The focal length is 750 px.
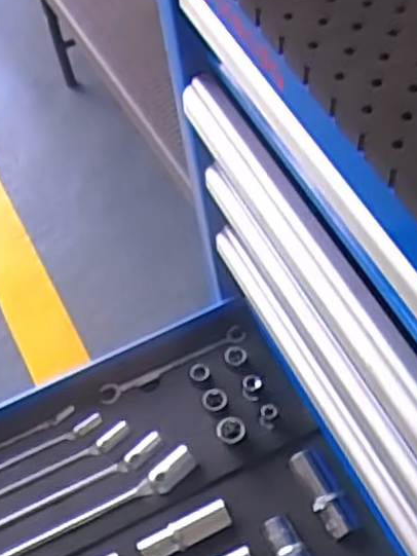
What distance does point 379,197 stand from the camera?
0.960 ft

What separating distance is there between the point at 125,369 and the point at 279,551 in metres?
0.223

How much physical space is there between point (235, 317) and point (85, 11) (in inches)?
37.23

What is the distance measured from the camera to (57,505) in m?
0.636

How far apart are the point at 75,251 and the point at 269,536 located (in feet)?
3.516

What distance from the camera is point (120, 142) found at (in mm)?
1766

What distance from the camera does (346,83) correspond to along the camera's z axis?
0.313m

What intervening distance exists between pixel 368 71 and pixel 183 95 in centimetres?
23.7

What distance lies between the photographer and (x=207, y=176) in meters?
0.594

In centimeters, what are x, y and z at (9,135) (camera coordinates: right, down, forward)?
(-46.2, -33.0, 181.6)

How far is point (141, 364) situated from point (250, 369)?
104 mm

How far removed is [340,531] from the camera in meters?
0.591

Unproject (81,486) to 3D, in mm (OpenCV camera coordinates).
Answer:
(-109, 180, 644)

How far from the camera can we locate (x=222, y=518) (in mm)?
615

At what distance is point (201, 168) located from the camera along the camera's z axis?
0.594 m

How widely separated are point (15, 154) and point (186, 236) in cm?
49.7

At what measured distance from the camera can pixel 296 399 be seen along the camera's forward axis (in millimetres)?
672

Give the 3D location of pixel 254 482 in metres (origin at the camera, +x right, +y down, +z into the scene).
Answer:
(0.039, 0.173, 0.628)
